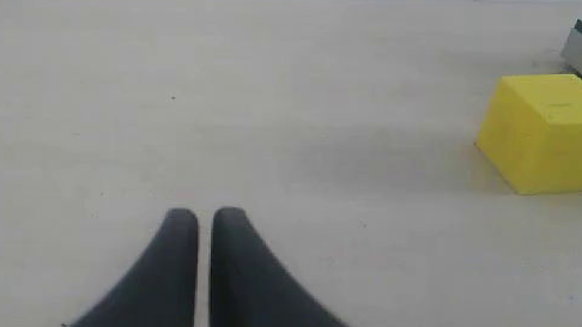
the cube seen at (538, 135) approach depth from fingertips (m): 0.266
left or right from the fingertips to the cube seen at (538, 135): right
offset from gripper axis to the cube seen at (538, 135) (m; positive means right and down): (0.216, 0.081)
